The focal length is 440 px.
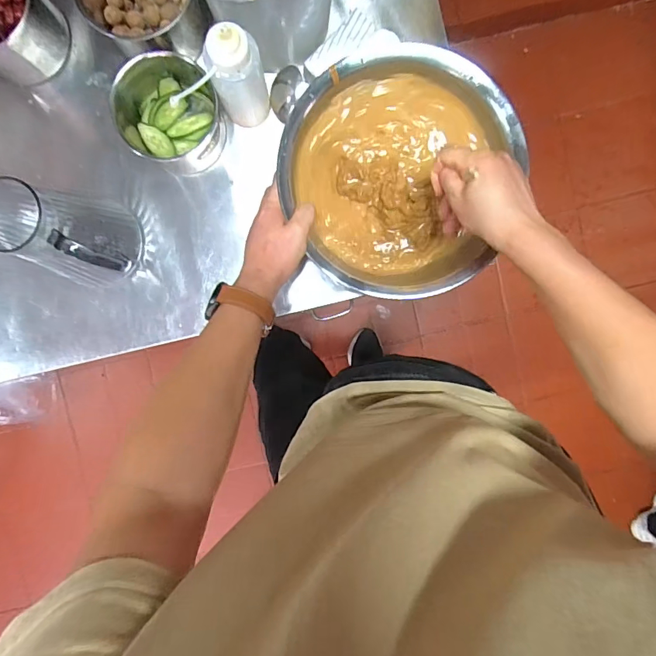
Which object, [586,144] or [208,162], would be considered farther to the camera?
[586,144]

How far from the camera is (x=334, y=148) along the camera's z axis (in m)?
0.59

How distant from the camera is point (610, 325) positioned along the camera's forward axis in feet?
1.26

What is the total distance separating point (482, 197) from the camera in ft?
1.47

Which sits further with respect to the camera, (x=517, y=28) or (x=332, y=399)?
(x=517, y=28)

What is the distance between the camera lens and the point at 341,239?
0.63 metres

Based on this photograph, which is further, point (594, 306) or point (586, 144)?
point (586, 144)

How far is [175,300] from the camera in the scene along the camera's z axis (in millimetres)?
672

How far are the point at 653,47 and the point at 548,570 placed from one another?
69.07 inches

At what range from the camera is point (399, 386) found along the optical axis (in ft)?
1.83

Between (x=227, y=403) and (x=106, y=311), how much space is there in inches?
15.08

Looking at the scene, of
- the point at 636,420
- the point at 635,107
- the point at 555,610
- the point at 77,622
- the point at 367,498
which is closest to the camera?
the point at 555,610

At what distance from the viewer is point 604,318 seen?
38.7cm

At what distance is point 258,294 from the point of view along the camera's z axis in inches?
18.92

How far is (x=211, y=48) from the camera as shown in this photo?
0.51 metres

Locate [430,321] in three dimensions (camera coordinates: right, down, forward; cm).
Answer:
(33.6, -2.0, 144.9)

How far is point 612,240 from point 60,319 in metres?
1.73

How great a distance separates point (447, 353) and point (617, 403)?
1090 mm

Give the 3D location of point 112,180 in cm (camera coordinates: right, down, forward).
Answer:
(-33.0, -22.6, 67.4)

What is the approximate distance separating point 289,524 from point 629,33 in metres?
1.79

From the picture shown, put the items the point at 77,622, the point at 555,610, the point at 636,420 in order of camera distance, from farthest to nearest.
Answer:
the point at 636,420, the point at 77,622, the point at 555,610

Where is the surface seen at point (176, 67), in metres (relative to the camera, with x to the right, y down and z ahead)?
(-0.211, -0.364, 0.616)

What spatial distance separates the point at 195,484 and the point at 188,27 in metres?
0.63
